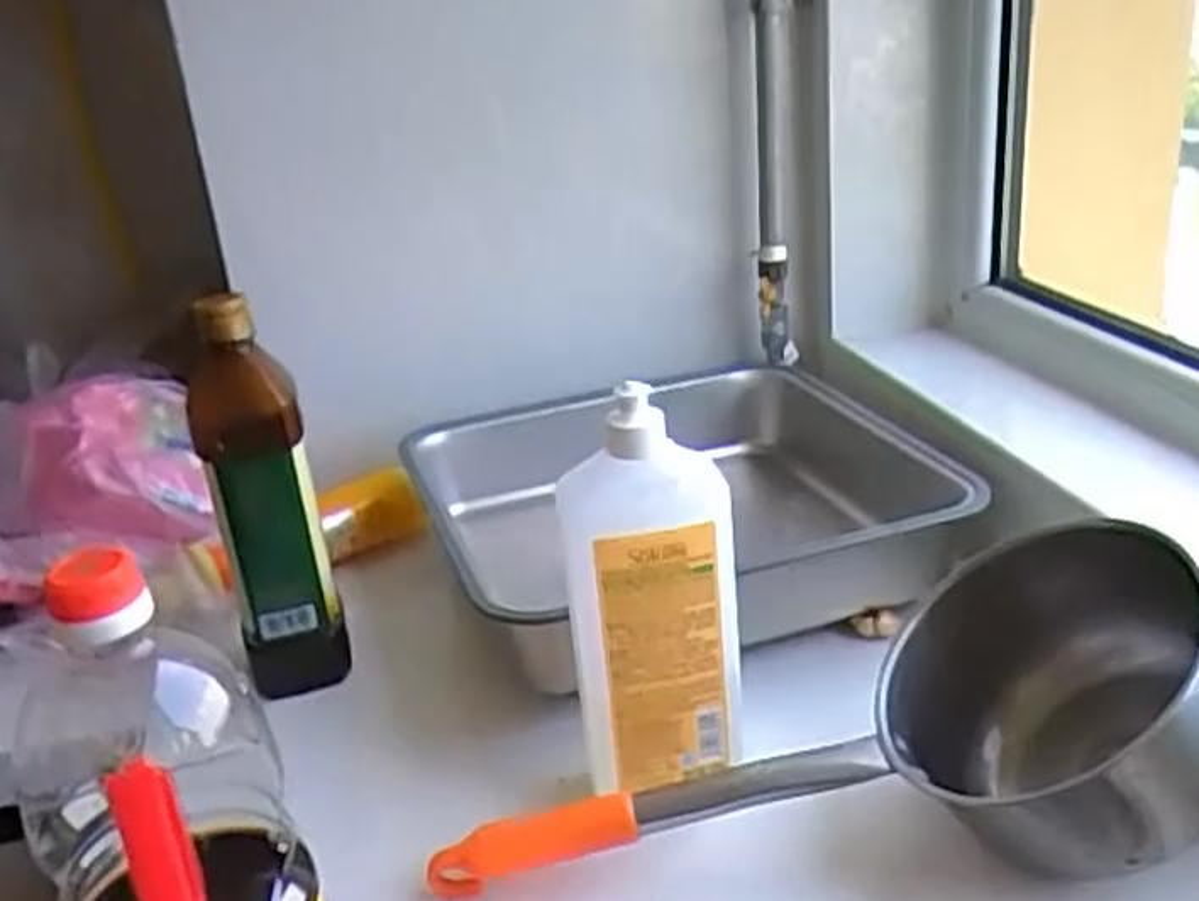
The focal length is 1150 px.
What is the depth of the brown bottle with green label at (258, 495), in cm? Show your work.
Edges: (214, 293), (301, 695)
Physical size ≈ 27.1 cm
Size in pixels = √((301 - 214)² + (695 - 293)²) = 411 px
Depth = focal length · physical size / size in pixels = 1150 · 27.1 / 411 = 75.8 cm
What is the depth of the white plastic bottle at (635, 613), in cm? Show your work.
Edges: (630, 382), (677, 781)
Physical size ≈ 21.7 cm
Size in pixels = √((677 - 630)² + (781 - 382)²) = 402 px
Depth = focal length · physical size / size in pixels = 1150 · 21.7 / 402 = 62.1 cm
